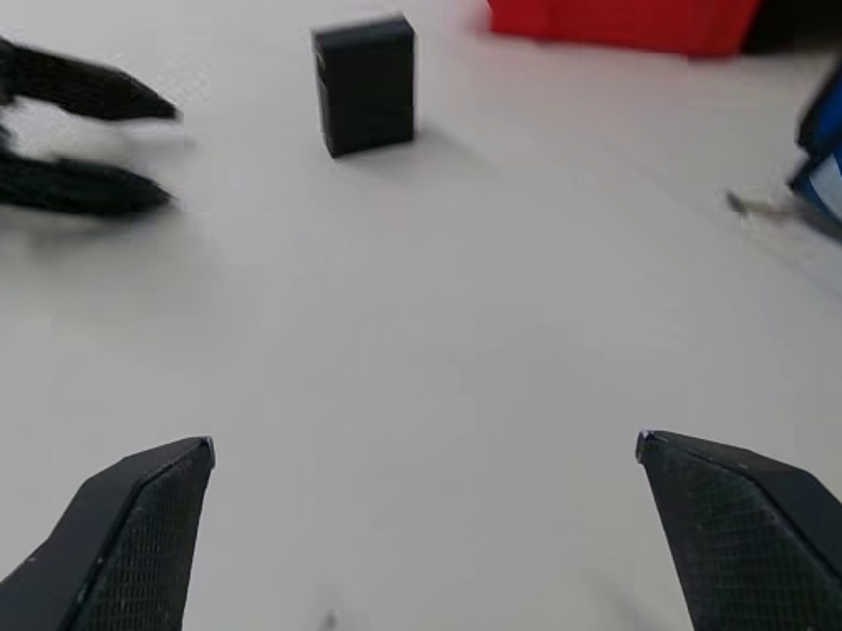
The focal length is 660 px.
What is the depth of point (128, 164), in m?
0.33
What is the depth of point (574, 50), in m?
0.38
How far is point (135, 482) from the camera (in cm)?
7.7
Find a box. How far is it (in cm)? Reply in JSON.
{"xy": [365, 83], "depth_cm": 28.8}
